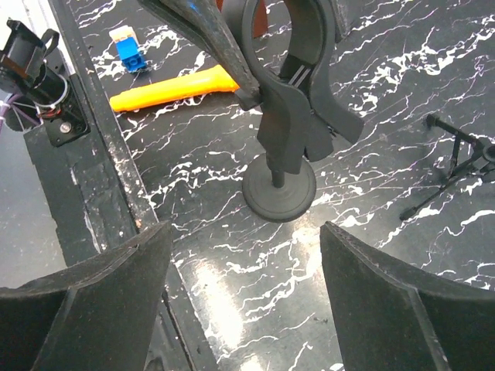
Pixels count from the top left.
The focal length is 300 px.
<question>With respect to the gripper, is the tripod stand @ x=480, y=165 located on the left or on the right?</question>
<answer>right</answer>
<question>The tripod stand: how far in front of the fingers, along the direction the hand points, in cm? Number only.</question>
<answer>16.5</answer>
